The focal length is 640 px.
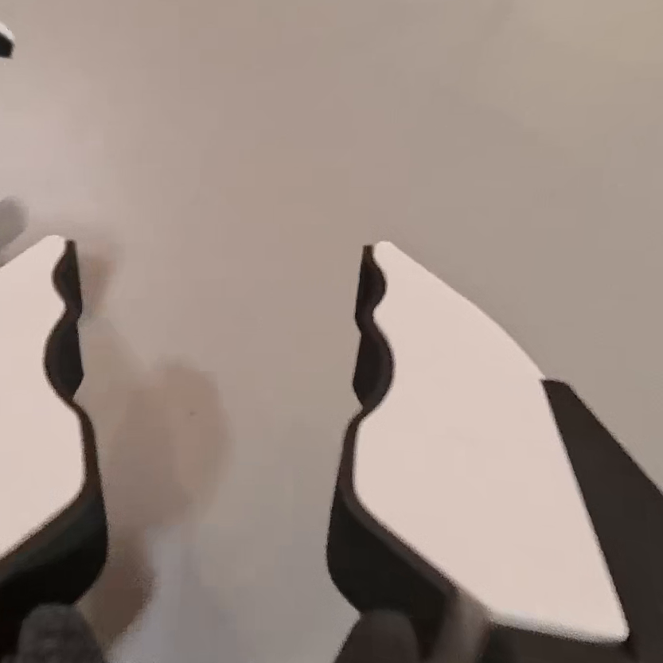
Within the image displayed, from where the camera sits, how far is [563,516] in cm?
8.0

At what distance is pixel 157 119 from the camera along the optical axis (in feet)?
0.775

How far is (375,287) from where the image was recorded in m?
0.120

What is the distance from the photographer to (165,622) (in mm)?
170

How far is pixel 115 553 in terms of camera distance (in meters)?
0.174

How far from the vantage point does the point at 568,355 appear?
22.1 centimetres

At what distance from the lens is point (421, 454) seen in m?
0.084

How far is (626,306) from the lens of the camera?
23.2 centimetres

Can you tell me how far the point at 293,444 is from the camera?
19.5 cm
